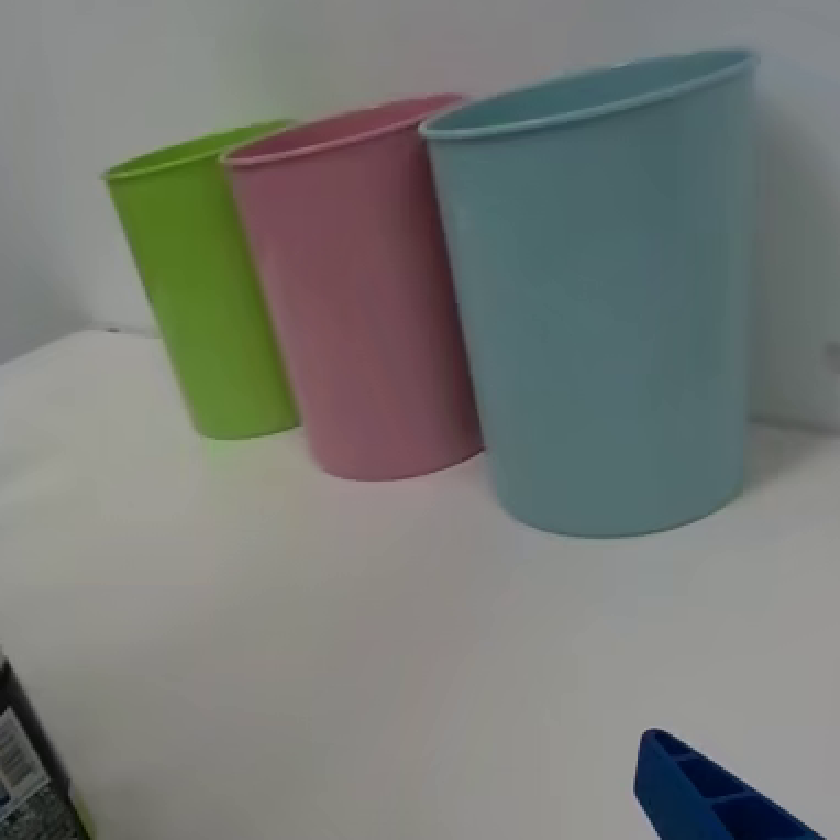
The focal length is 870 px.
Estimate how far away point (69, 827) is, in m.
0.356
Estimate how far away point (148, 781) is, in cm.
39.8
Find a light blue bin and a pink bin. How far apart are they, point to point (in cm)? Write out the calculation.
Light blue bin: at (601, 267), depth ≈ 40.1 cm
Pink bin: at (348, 247), depth ≈ 51.4 cm
Difference across the image ≈ 12.1 cm
Depth difference = 51.4 - 40.1 = 11.3 cm
Straight-line distance = sqrt(difference across the image^2 + depth difference^2) = sqrt(12.1^2 + 11.3^2) = 16.6 cm
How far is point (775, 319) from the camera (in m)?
0.511
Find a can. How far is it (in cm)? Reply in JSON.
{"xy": [40, 830], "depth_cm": 34.3}
